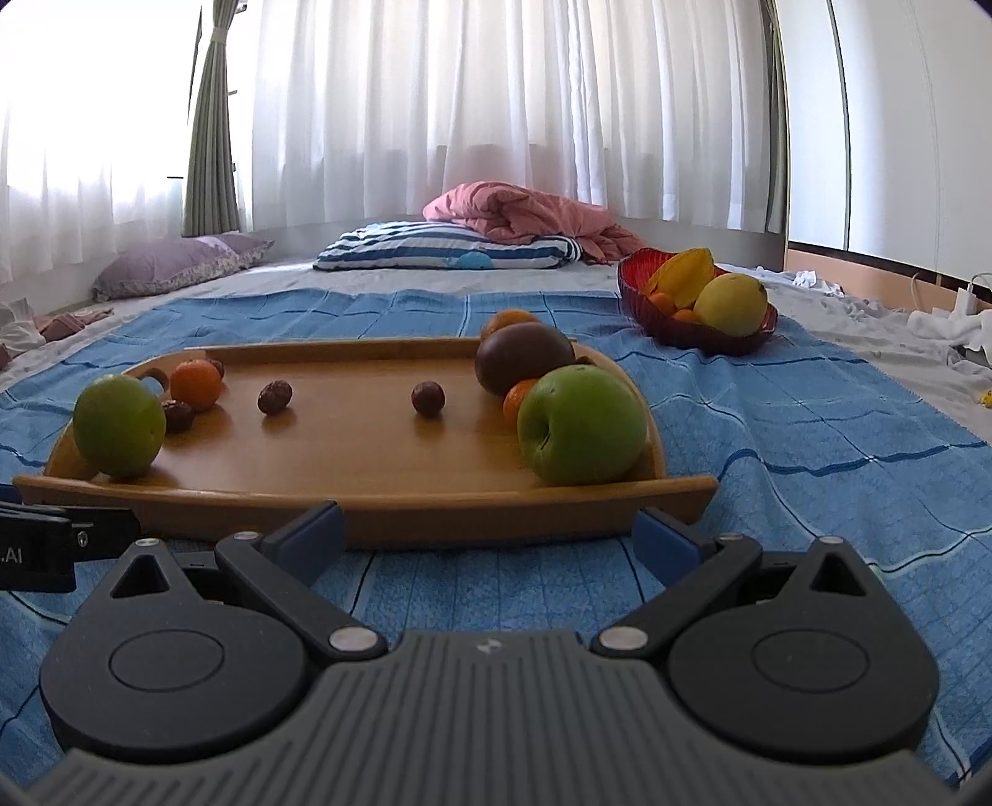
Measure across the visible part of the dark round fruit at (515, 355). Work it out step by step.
Real span ≈ 6.2 cm
Edges: (476, 375), (562, 333)
Apparent span = √((562 − 476)² + (375 − 333)²) = 96 px
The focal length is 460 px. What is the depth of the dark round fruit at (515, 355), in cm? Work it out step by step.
Distance from the camera = focal length × real span ÷ apparent span = 460 × 6.2 ÷ 96 = 29.7 cm
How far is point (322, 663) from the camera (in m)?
0.054
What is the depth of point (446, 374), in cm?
36.7
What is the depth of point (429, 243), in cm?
115.5
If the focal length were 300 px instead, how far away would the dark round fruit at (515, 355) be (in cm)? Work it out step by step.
Distance from the camera = focal length × real span ÷ apparent span = 300 × 6.2 ÷ 96 = 19.4 cm
